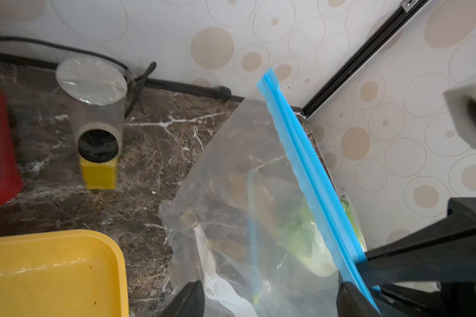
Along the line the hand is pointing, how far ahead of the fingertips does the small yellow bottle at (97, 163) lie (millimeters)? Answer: It's 197 mm.
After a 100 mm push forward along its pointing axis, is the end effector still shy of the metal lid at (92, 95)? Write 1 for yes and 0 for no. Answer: 1
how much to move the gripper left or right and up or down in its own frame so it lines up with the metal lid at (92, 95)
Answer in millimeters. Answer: Go 213 mm left and 55 mm up.
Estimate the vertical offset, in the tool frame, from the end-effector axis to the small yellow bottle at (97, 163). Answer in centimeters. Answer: Shift 2.7 cm down.
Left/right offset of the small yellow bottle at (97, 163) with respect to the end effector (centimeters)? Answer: 23.1 cm left, approximately.
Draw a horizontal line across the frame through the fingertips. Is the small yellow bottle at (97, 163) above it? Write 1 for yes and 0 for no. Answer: 1.
